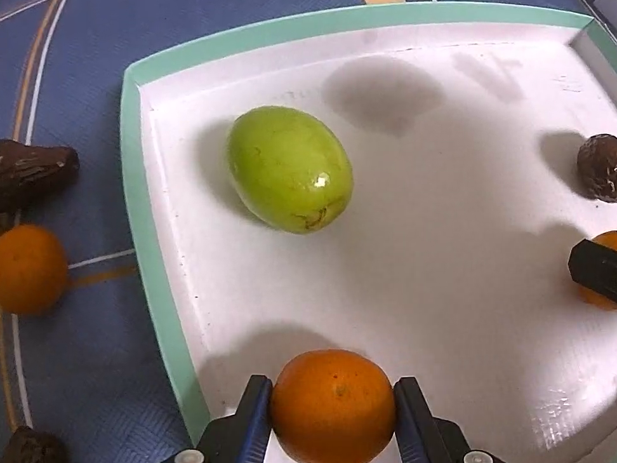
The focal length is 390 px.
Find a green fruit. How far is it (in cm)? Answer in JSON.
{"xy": [291, 173], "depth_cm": 11.3}
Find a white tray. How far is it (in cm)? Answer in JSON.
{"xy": [461, 112], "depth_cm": 16.5}
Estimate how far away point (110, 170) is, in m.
0.144
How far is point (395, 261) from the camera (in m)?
0.144
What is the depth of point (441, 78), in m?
0.169
